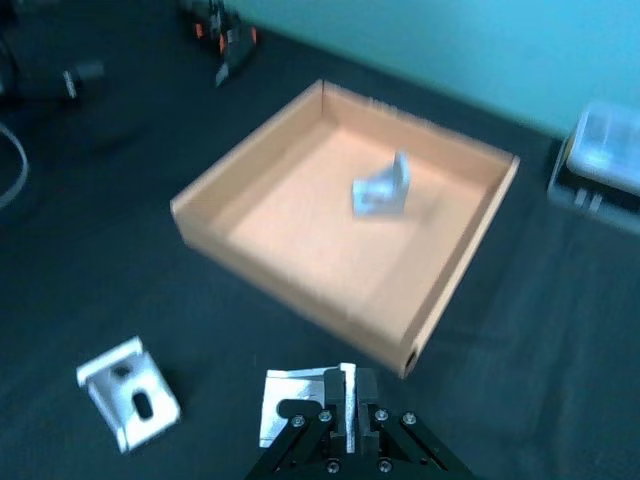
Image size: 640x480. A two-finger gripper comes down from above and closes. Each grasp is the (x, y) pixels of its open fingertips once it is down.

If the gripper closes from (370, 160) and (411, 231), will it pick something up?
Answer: Yes

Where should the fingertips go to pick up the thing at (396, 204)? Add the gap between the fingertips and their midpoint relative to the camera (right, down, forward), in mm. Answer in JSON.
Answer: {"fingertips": [[376, 160], [397, 231]], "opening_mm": 84, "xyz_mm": [57, -41, 337]}

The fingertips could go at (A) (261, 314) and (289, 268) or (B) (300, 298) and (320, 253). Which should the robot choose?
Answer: A

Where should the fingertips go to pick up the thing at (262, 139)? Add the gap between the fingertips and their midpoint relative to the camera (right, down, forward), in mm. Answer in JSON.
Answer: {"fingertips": [[441, 252], [479, 271]], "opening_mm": 31, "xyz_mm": [109, 16, 304]}

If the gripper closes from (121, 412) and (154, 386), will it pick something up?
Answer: No

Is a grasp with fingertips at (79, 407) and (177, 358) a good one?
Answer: Yes

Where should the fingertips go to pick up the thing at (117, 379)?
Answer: [[88, 431], [183, 374]]

